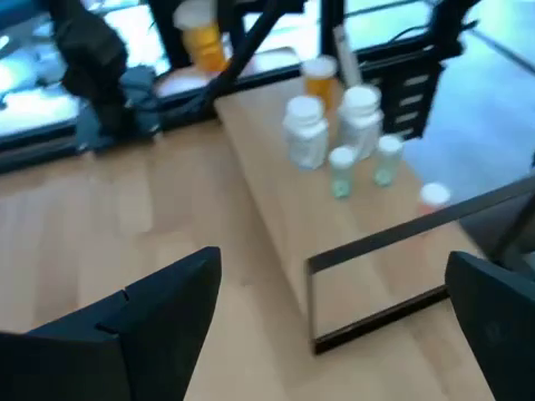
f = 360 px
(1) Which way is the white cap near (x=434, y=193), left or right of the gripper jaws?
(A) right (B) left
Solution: (A) right
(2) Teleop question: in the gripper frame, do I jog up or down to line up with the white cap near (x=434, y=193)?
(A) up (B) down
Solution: (B) down
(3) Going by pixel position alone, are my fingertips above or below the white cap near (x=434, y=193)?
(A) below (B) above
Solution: (A) below
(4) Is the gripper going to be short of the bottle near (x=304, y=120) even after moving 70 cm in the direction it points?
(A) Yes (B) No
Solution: (B) No
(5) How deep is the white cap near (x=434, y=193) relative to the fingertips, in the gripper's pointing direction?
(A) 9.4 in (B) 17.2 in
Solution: (A) 9.4 in
